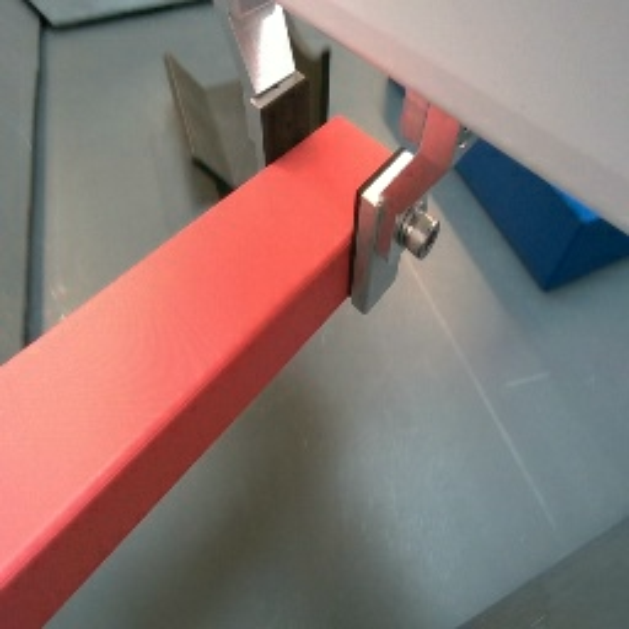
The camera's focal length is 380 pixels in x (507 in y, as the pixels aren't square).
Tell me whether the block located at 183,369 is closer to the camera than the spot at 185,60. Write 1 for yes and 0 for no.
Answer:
1
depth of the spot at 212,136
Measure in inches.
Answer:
12.4 in
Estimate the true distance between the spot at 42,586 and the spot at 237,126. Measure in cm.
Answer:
30.0 cm
